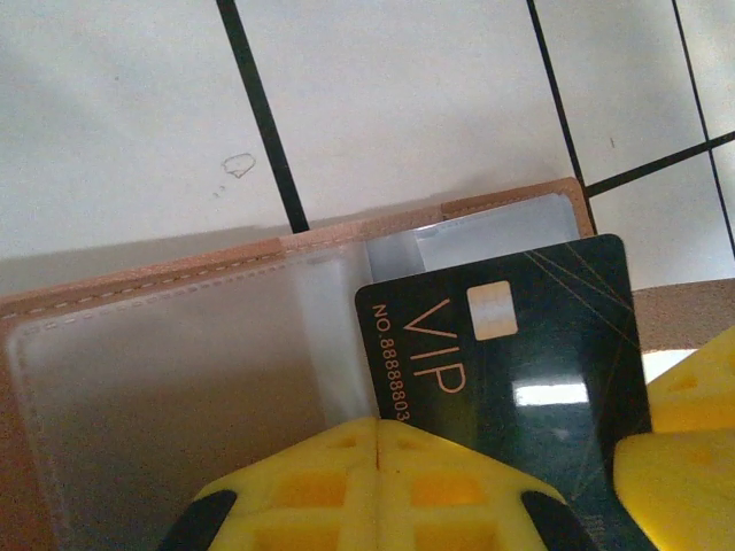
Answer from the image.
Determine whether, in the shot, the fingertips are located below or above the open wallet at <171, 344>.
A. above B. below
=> B.
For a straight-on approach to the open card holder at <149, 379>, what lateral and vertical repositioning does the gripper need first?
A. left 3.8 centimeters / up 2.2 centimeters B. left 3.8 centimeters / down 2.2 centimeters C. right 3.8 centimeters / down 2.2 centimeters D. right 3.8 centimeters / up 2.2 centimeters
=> A.
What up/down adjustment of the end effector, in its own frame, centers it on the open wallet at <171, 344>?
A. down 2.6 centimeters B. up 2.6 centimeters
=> B.
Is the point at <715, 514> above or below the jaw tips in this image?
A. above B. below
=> B.
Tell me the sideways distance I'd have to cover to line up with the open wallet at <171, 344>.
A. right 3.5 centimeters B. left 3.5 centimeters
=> B.
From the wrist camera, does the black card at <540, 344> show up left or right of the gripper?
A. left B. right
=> B.
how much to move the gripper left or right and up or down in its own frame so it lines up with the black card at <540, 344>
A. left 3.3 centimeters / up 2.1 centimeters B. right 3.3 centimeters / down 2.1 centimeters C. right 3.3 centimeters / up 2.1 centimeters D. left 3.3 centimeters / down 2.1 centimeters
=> C.
